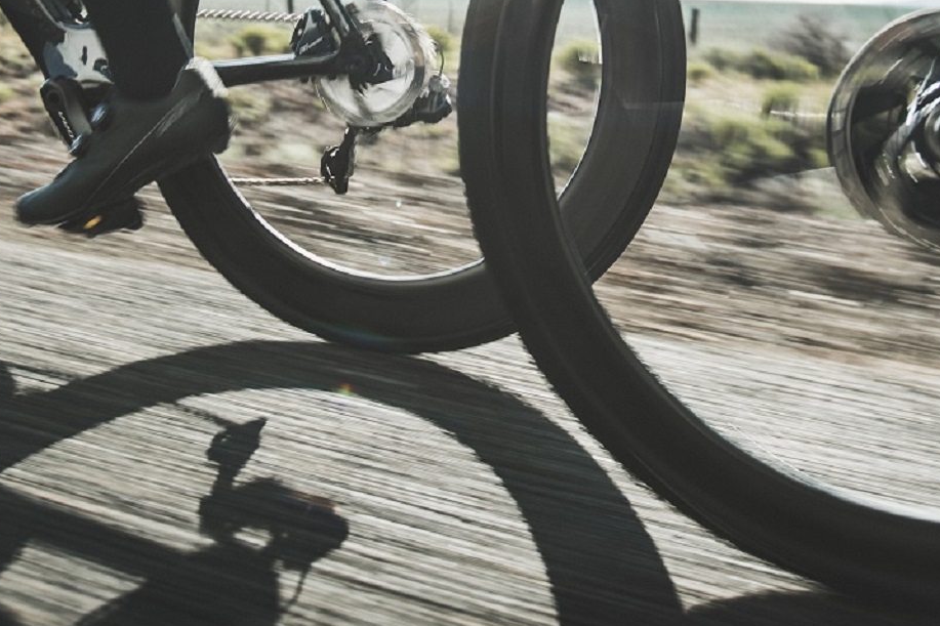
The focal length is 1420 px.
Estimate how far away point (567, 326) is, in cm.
108.1
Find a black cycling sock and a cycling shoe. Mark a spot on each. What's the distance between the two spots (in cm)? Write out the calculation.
Black cycling sock: at (130, 15), depth ≈ 147.5 cm
Cycling shoe: at (132, 155), depth ≈ 145.9 cm
Difference in the image plane ≈ 14.5 cm
Depth difference = 147.5 - 145.9 = 1.6 cm
Distance = sqrt(difference in the image plane^2 + depth difference^2) = sqrt(14.5^2 + 1.6^2) = 14.6 cm
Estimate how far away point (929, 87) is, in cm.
106.1
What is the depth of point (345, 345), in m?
1.541
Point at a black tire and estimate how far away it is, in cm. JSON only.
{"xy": [619, 92], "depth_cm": 149.9}
